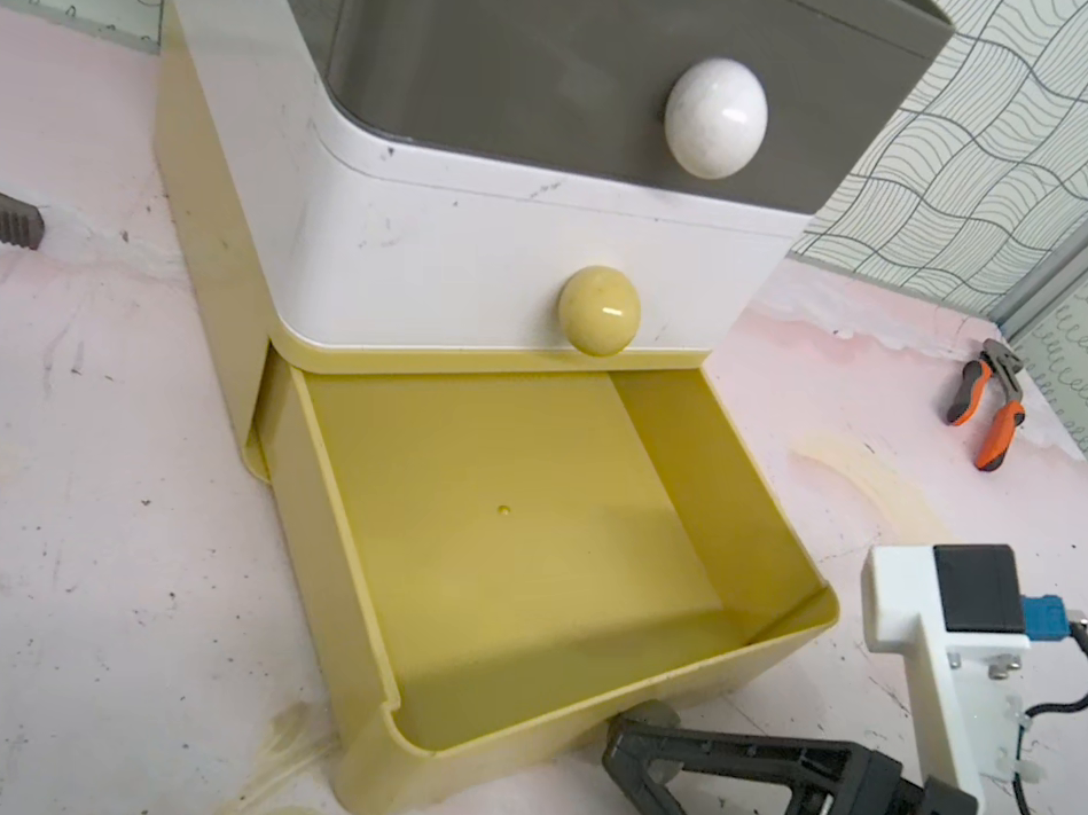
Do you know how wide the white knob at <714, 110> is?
The white knob at <714, 110>: about 2.8 centimeters.
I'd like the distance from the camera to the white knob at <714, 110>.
It's roughly 21.0 centimeters from the lens.
